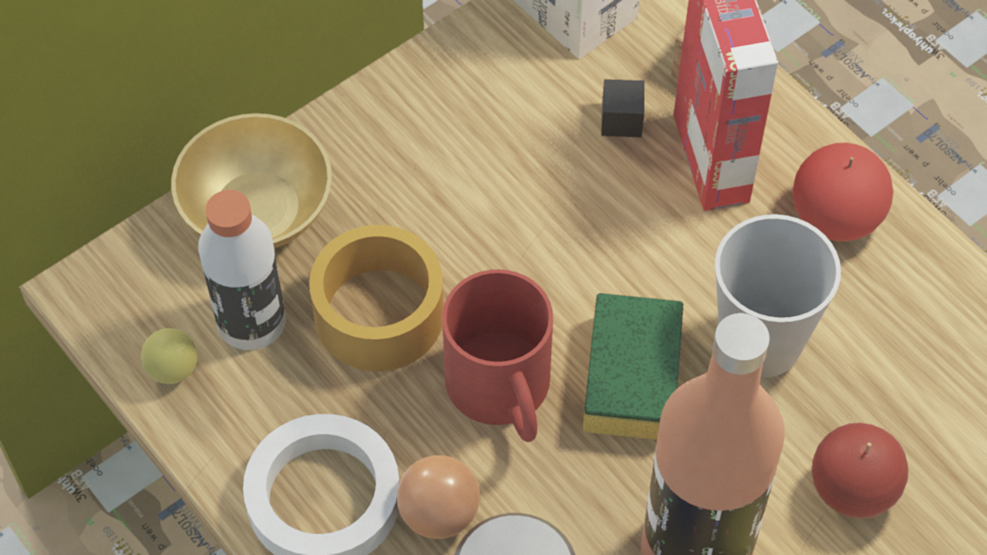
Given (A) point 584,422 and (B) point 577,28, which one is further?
(B) point 577,28

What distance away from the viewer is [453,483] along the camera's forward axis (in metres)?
1.346

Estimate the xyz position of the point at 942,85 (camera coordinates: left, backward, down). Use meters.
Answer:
(-0.591, -2.639, -0.253)

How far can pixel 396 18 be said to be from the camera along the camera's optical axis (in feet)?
7.001

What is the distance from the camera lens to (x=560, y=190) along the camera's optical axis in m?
1.532

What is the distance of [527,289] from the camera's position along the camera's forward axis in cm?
139.7

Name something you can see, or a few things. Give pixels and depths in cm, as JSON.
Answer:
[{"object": "cube", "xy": [622, 108], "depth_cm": 153.3}, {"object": "ball", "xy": [169, 356], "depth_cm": 141.6}]

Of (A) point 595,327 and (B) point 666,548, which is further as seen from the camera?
(A) point 595,327

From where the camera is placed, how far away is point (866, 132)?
102.36 inches

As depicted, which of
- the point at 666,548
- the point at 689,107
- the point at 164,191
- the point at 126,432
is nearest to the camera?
the point at 666,548

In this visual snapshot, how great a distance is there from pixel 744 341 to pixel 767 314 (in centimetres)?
35.7

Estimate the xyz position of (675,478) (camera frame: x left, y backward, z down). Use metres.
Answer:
(-0.111, -1.223, 0.123)

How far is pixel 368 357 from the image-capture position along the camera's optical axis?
4.705ft

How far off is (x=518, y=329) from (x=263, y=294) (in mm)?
188

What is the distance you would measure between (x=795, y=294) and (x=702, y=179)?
4.77 inches

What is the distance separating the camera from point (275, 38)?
2.012 meters

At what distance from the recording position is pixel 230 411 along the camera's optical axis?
4.709 ft

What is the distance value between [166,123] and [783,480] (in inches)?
33.06
